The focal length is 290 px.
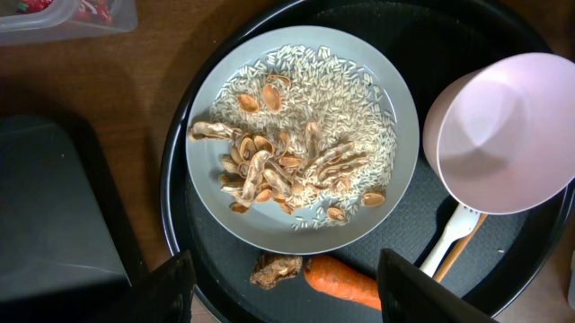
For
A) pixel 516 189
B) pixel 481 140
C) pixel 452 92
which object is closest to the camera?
pixel 452 92

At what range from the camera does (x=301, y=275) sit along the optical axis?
0.946ft

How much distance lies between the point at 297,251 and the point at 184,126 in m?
0.142

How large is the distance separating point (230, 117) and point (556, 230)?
1.042ft

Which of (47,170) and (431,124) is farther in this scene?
(47,170)

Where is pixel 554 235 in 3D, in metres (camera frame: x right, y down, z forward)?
(0.252, 0.070, 0.273)

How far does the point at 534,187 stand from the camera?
0.233m

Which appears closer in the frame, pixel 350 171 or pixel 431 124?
pixel 431 124

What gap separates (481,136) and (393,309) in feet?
0.775

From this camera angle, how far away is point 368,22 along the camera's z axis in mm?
229

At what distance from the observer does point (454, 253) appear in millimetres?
286

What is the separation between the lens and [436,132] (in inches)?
8.34

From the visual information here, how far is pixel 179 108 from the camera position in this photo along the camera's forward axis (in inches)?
8.62

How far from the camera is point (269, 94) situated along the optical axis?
8.91 inches

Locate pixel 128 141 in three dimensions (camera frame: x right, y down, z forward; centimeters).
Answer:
(-13.5, -1.8, 24.6)

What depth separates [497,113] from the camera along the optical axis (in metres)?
0.251

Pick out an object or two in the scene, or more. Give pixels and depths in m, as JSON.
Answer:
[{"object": "bowl", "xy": [508, 130], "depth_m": 0.254}, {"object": "round tray", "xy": [404, 215], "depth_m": 0.277}]

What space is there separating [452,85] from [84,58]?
11.44 inches
